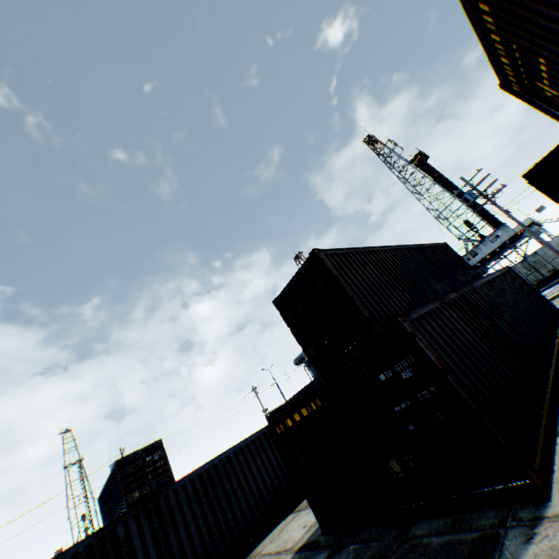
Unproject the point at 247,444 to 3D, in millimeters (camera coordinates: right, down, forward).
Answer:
(-1289, 6659, 11305)

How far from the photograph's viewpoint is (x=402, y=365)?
16.3 feet

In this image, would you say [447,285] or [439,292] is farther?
[447,285]

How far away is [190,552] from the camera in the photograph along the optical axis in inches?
333

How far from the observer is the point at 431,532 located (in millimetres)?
4531

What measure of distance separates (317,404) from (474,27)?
7790 millimetres

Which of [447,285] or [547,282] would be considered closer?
[447,285]

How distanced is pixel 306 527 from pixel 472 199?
21.3 metres

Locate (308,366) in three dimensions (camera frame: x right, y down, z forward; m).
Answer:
(2.95, 8.75, 28.14)

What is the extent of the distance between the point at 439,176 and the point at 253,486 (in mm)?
51243

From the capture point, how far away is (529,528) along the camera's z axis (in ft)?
11.4

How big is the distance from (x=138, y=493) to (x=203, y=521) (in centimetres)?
925

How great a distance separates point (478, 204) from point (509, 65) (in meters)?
45.7

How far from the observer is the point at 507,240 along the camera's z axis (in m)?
35.3

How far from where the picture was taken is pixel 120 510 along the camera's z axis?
652 inches

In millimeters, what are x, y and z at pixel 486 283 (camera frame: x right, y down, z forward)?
(7045, 133, 9492)

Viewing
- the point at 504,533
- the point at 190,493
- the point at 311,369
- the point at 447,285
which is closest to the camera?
the point at 504,533

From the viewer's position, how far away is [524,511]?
3770mm

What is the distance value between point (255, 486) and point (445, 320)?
367 inches

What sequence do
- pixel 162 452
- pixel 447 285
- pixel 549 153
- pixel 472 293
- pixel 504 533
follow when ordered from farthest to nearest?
pixel 162 452 > pixel 549 153 > pixel 447 285 > pixel 472 293 > pixel 504 533

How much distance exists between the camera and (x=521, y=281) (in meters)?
12.5

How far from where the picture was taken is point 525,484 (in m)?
3.89

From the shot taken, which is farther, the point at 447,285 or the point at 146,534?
the point at 447,285
